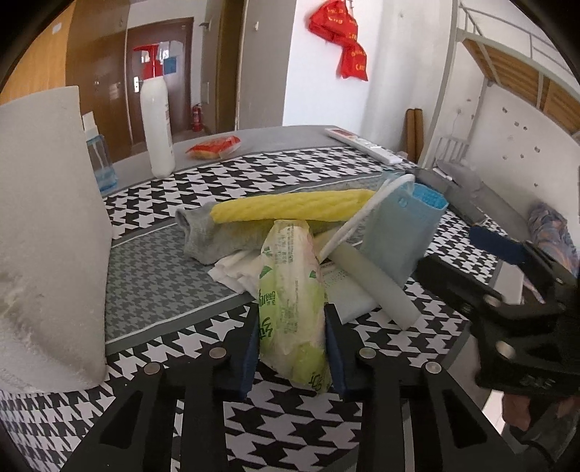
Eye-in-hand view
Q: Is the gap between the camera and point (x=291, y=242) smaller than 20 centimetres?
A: Yes.
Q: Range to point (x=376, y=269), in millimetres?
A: 158 millimetres.
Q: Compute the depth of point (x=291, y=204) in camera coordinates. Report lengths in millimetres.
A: 139 millimetres.
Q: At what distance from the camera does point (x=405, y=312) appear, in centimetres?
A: 14 centimetres.
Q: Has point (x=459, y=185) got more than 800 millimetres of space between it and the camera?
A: Yes.
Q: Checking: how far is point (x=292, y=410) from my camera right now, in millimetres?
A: 101 millimetres.
